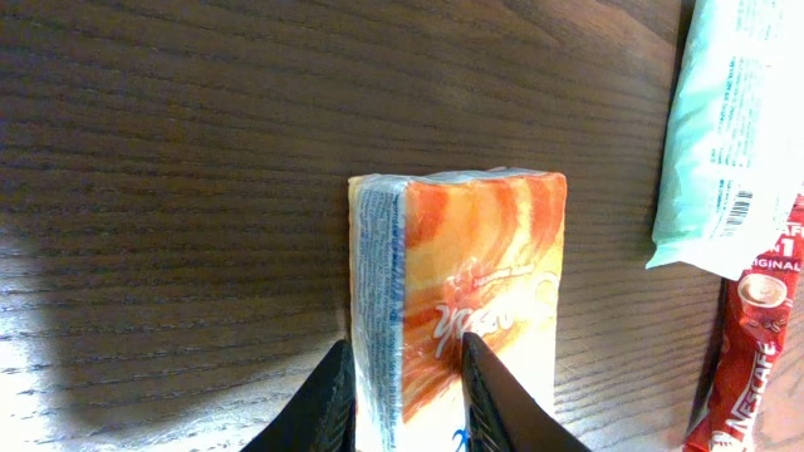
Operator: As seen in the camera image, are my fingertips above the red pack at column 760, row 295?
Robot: No.
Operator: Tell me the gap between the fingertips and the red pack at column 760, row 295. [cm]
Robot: It's 21.2 centimeters.
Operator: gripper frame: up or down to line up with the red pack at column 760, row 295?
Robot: It's down.
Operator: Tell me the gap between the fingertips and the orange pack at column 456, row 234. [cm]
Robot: It's 3.6 centimeters.
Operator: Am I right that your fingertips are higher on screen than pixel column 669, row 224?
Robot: No.
